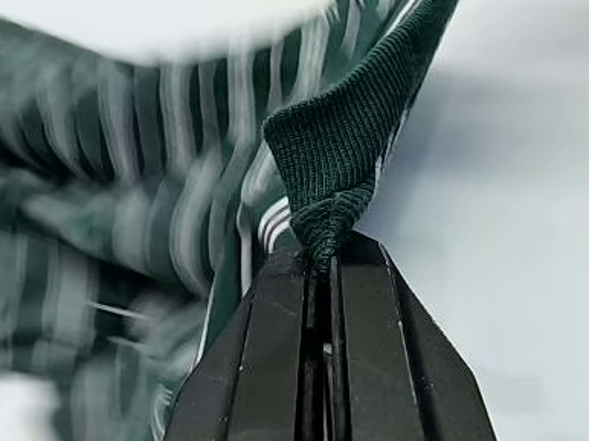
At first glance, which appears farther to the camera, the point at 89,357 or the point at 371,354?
the point at 89,357

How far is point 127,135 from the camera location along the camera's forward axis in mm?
265

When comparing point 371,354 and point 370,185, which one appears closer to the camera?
point 371,354

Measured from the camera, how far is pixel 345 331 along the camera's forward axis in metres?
0.065

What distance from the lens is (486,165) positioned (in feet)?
0.802

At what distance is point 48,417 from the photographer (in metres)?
0.199

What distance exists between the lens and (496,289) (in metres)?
0.209

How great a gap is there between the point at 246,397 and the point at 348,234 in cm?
3.7

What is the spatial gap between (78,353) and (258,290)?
0.171m

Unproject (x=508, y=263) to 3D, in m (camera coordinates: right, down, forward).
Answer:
(0.100, 0.020, 0.215)

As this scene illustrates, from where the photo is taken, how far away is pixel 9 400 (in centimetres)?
20.7

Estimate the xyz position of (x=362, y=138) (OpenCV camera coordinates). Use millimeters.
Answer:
(13, -16, 89)

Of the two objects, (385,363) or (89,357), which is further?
(89,357)

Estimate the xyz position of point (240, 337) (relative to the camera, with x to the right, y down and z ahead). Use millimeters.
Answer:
(-8, 17, 65)

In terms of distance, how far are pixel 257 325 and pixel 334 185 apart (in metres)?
0.033

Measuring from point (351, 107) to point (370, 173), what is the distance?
1.3cm

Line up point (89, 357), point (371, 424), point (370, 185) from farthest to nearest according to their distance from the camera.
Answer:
point (89, 357) > point (370, 185) > point (371, 424)

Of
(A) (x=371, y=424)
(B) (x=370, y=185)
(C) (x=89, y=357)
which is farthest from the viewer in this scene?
(C) (x=89, y=357)

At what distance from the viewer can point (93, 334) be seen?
0.693ft

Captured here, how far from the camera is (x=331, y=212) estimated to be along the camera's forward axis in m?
0.085

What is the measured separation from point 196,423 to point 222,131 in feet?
0.698

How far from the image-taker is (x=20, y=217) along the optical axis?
0.252 metres

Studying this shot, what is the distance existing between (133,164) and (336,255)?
0.209 m
